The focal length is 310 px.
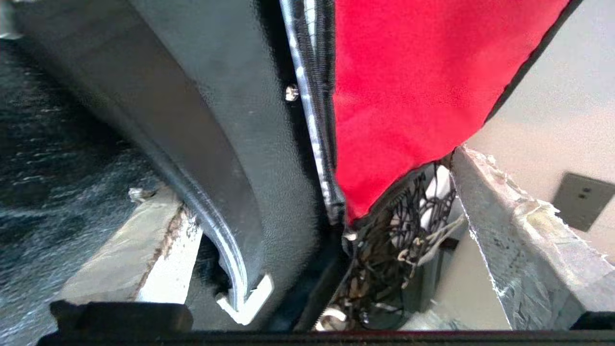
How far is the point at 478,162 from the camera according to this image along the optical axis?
10.3cm

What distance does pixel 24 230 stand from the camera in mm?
88

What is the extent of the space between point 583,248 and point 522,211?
1.5cm

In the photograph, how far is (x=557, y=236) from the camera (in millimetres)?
75

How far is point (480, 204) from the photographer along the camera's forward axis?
96 mm

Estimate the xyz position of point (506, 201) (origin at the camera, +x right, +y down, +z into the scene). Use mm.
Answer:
(55, 8, 86)

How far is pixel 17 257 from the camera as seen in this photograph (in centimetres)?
8.8

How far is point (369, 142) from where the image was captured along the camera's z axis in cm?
18.6

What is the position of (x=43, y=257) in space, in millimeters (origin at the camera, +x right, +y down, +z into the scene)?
(-83, 26, 94)

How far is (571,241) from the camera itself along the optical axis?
74 mm

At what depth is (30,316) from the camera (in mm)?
98

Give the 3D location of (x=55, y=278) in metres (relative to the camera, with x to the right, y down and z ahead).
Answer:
(-0.083, 0.035, 0.099)

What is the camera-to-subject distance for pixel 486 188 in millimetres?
93
